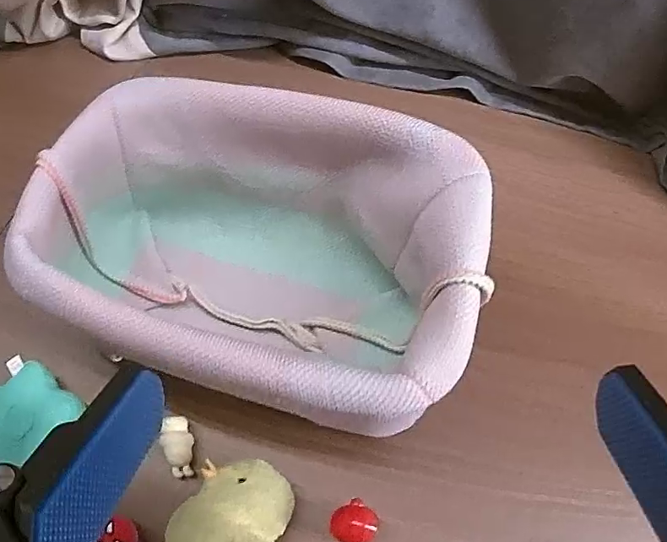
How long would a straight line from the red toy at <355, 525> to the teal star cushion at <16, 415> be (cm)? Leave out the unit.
20.1
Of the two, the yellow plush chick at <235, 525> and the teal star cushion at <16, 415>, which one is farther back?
teal star cushion
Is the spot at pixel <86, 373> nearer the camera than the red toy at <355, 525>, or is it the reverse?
red toy at <355, 525>
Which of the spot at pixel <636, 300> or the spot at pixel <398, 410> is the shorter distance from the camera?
spot at pixel <398, 410>
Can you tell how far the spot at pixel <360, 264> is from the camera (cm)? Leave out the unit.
31.5
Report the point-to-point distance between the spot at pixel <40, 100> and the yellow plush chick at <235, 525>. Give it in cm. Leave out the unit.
45.4
